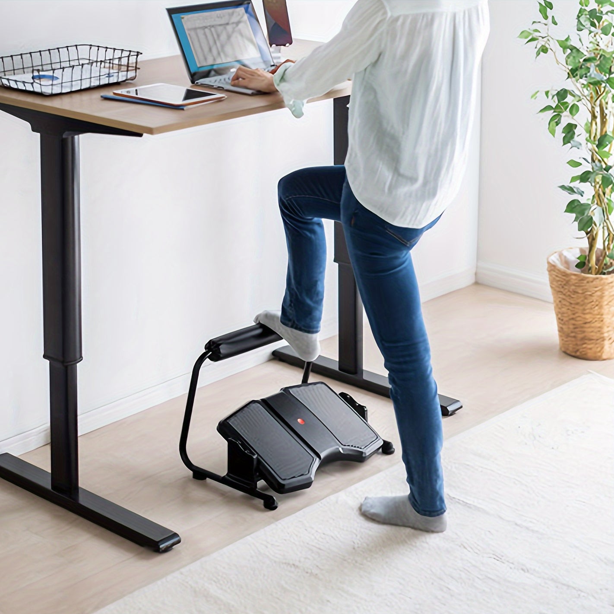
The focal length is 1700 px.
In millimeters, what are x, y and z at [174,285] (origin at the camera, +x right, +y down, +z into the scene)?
(-395, -64, 5040)

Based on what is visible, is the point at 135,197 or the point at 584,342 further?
the point at 584,342

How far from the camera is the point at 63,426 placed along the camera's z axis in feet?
13.4

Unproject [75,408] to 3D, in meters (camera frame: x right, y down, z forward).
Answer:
(-0.56, 0.25, 4.09)

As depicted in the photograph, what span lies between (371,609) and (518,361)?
2.32 meters

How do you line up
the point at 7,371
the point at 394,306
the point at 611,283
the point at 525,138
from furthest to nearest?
the point at 525,138 > the point at 611,283 > the point at 7,371 > the point at 394,306

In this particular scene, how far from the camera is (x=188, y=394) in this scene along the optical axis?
4.31 m

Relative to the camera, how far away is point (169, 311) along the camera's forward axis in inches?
199

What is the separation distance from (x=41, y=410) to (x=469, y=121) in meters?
1.70

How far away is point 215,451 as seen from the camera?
4.65m

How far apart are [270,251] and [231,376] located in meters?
0.43

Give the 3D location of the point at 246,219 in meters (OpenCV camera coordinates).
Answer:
(-0.19, -0.27, 5.30)

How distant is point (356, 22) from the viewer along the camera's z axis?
3.23 meters

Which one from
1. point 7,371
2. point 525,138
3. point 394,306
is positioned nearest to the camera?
point 394,306

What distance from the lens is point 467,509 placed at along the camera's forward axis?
4.10 metres

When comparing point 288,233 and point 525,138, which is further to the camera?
point 525,138

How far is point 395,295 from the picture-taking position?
362 centimetres

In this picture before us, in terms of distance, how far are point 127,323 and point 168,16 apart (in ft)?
3.47

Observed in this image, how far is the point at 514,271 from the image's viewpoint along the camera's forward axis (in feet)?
22.4

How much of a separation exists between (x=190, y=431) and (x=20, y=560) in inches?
43.2

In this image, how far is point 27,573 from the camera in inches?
146

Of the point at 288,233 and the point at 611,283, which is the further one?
the point at 611,283

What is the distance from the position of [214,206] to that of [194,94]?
4.44 ft
